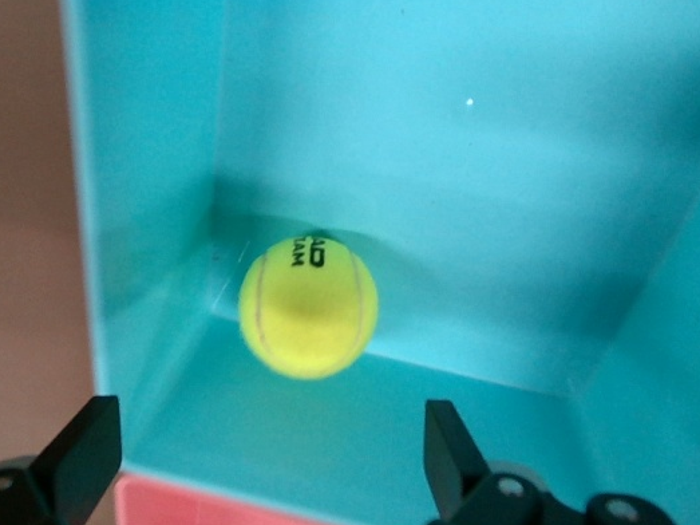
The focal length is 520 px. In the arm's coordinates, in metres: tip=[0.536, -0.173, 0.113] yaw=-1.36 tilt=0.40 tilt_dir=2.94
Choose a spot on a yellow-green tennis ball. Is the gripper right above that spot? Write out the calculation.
Yellow-green tennis ball: at (309, 303)
Spot straight below the gripper: (308, 296)
Error right in the image ≈ 0.001 m
Error up in the image ≈ -0.002 m
Image right, in the arm's axes = (cos(yaw), sin(yaw)) = (cos(-1.36), sin(-1.36)) = (0.209, -0.978)
Image up, in the arm's axes = (-sin(yaw), cos(yaw)) = (0.978, 0.209)
Move = error right × image right + error up × image up = 0.001 × (0.209, -0.978) + (-0.002) × (0.978, 0.209) = (-0.002, -0.001) m
Target = tip + move = (0.536, -0.173) + (-0.002, -0.001) = (0.534, -0.174) m
Distance to move = √((-0.002)² + (-0.001)²) = 0.002 m
Lined up (within 0.02 m)? 0.002 < 0.02, so yes
